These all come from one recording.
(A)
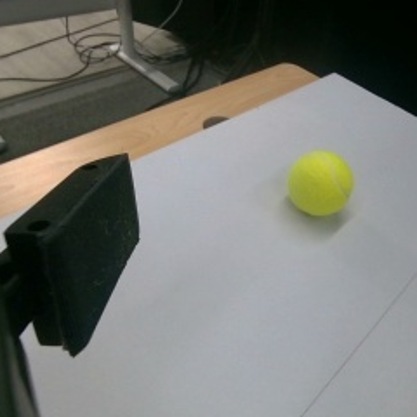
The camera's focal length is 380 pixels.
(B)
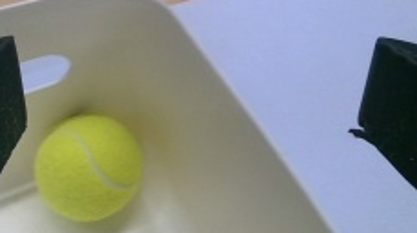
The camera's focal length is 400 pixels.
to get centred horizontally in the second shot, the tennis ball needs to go right.
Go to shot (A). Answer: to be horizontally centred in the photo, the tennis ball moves left.
